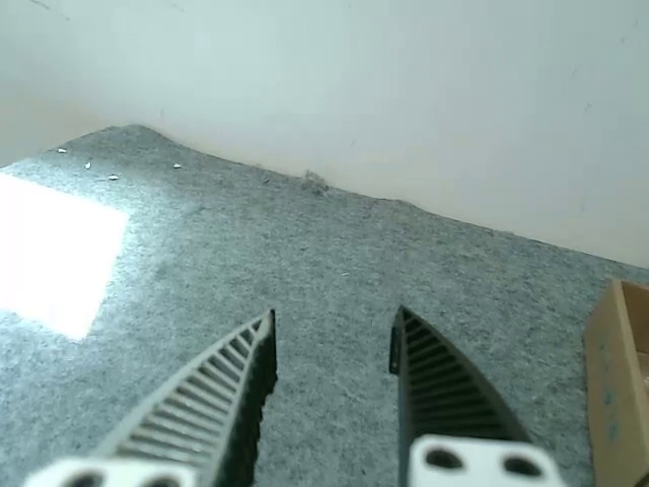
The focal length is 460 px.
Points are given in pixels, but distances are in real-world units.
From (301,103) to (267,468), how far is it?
37.6 centimetres

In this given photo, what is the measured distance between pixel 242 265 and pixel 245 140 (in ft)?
0.688

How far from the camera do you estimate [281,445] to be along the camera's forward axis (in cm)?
29.4

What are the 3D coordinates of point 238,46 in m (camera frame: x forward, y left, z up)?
(0.495, 0.084, 0.210)

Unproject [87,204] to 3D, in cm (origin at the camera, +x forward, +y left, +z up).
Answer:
(44.7, 22.2, 3.7)

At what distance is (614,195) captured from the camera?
0.482m

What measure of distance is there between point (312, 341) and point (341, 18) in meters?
0.309

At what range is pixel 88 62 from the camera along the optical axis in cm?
55.9

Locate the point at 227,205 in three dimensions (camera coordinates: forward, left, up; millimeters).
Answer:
(483, 94, 39)

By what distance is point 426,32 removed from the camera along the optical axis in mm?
436

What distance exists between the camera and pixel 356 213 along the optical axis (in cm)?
50.4

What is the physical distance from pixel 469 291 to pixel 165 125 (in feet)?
1.370

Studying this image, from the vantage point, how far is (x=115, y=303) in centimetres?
36.2

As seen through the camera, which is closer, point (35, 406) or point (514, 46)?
point (35, 406)

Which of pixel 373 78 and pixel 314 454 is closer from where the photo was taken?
pixel 314 454

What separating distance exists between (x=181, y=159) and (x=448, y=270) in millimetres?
322

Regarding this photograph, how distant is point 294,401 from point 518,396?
17.1cm

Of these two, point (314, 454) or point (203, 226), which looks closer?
point (314, 454)

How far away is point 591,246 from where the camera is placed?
1.725ft

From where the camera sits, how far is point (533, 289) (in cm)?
45.1

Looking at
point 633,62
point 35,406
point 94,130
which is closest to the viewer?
point 35,406

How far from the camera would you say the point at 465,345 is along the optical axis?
1.253 feet

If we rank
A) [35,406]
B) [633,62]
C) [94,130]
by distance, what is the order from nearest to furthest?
[35,406] < [633,62] < [94,130]
